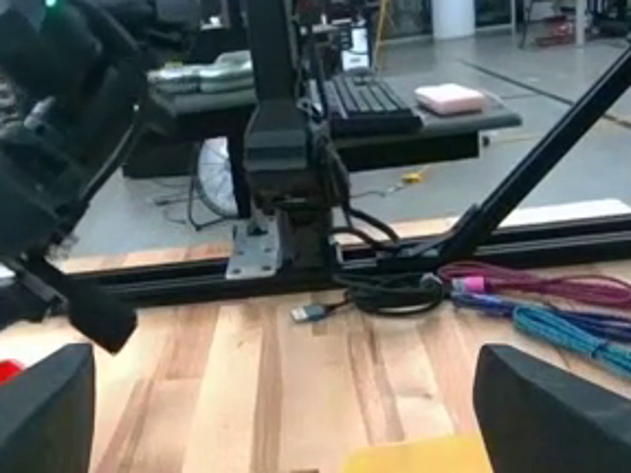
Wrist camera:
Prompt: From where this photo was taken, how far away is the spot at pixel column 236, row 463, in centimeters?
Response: Approx. 45.1 centimetres.

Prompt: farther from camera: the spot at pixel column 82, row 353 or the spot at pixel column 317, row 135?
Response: The spot at pixel column 317, row 135.

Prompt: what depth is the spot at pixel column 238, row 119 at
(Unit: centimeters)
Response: Approx. 91.6 centimetres.

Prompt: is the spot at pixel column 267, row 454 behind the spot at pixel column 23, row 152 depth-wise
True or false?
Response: True.

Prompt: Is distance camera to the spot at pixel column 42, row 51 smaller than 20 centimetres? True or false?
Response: False.

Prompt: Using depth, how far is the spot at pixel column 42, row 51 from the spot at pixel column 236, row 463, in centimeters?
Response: Approx. 27.5 centimetres.

